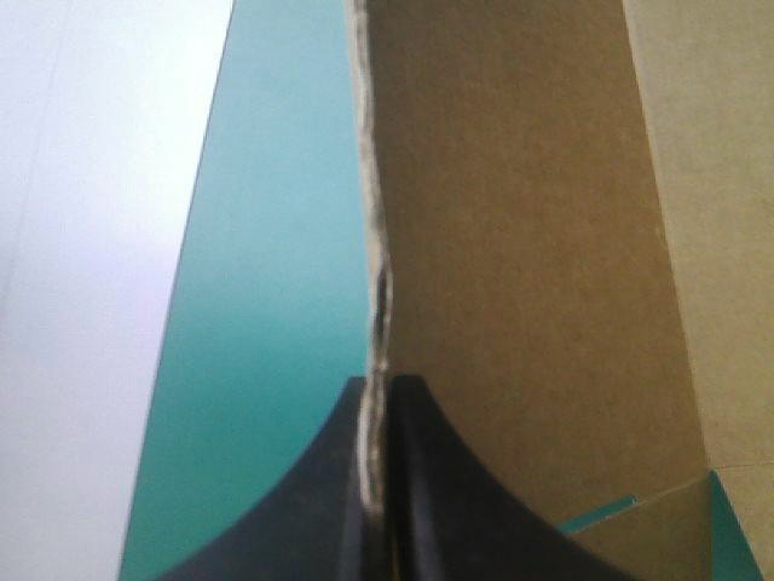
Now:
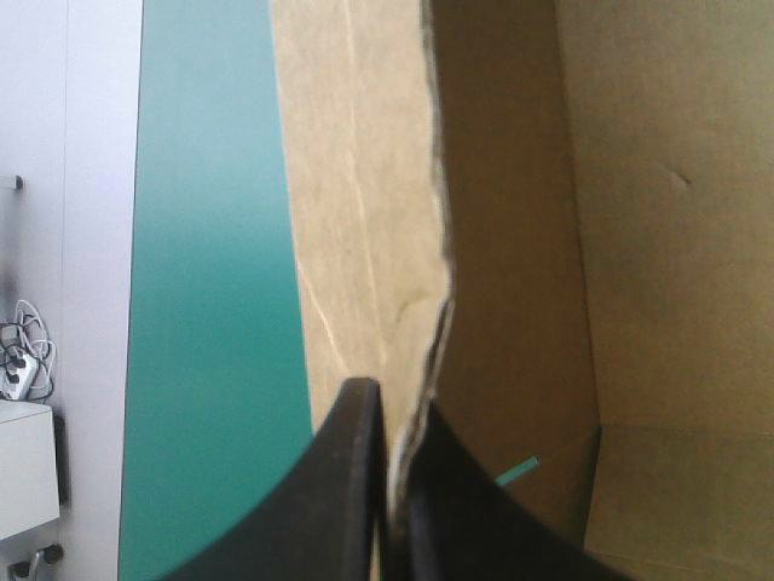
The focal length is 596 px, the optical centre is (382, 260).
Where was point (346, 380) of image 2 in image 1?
moved
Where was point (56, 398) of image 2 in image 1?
out of view
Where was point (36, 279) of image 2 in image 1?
out of view
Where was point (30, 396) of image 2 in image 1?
out of view
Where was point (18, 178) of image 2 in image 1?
out of view
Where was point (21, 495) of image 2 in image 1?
out of view
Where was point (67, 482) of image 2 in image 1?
out of view
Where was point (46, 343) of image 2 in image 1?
out of view
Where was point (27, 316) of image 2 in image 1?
out of view
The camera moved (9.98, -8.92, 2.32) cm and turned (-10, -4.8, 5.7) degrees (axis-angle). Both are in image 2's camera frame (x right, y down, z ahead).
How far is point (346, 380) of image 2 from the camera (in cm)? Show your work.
Match in image 1: it moved, so can't triangulate
Depth by eye ≈ 11.4 cm
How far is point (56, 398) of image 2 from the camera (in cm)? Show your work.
Match in image 1: out of view, so can't triangulate
Depth by eye ≈ 264.3 cm
